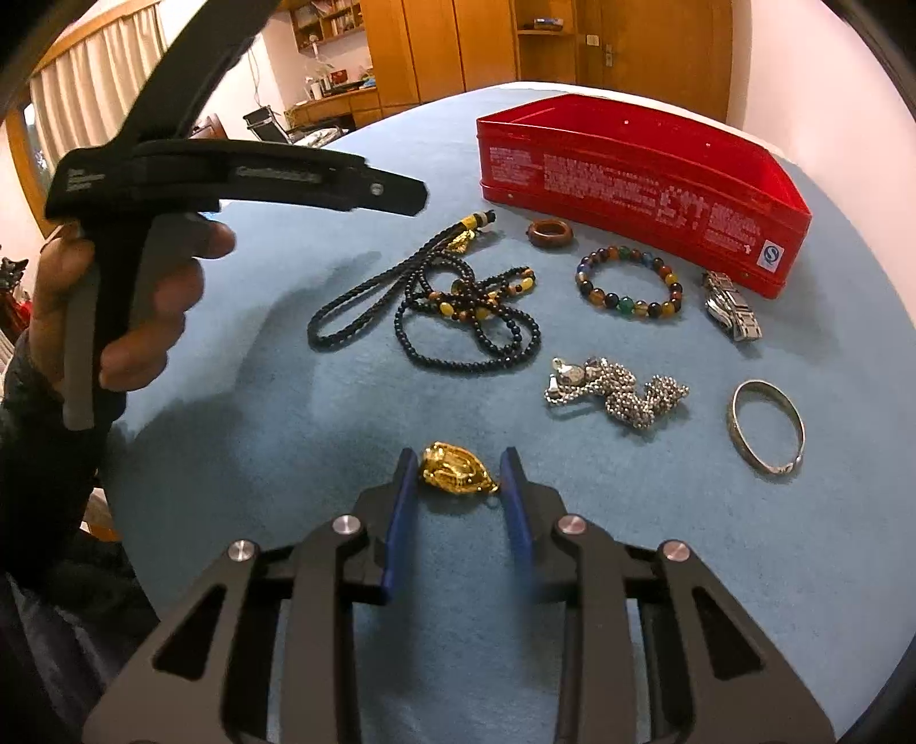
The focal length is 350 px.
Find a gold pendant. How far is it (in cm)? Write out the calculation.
Location: (455, 468)
Endpoints: (420, 461), (494, 480)
Apparent span = √((494 − 420)² + (480 − 461)²) = 76 px
Real span ≈ 2.7 cm
Distance = focal length × real span ÷ apparent span = 350 × 2.7 ÷ 76 = 12.4 cm
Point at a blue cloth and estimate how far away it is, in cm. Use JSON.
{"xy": [706, 515], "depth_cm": 9.9}
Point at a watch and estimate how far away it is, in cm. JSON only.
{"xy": [733, 313], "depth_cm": 14.5}
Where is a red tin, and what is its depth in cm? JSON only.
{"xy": [647, 189], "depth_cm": 17.5}
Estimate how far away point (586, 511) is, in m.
0.11
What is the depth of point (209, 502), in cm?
12.2
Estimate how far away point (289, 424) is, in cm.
14.4
